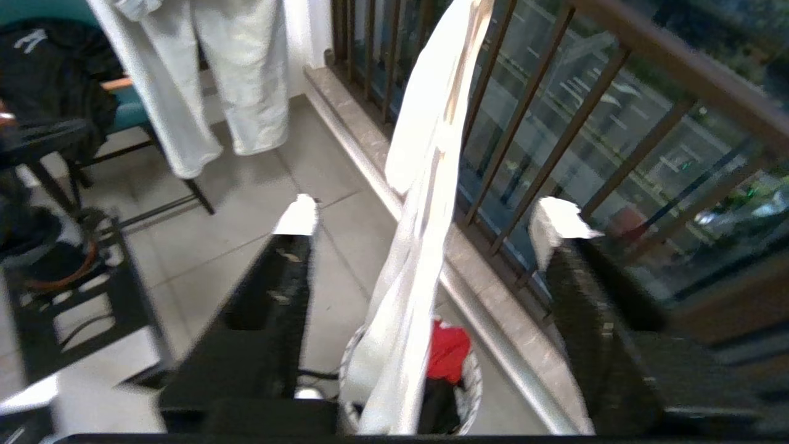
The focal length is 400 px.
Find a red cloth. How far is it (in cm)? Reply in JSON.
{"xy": [450, 343], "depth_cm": 105.1}
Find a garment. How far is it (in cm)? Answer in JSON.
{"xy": [237, 26], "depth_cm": 94.0}
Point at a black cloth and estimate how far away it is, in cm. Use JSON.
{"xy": [58, 59], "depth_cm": 102.4}
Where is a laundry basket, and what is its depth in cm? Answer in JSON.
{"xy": [466, 396], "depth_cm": 100.8}
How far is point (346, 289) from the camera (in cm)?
144.5
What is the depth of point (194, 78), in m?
0.991
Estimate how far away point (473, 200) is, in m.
1.237
